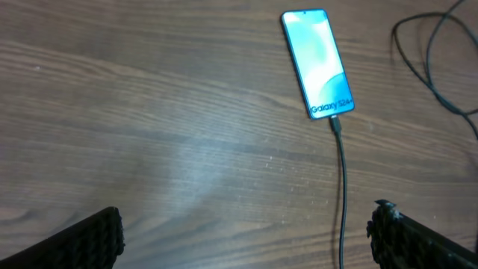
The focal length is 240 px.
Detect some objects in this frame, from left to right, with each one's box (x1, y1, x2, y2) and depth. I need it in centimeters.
blue smartphone: [282, 9, 355, 119], 33.7 cm
black charging cable: [330, 115, 347, 269], 33.6 cm

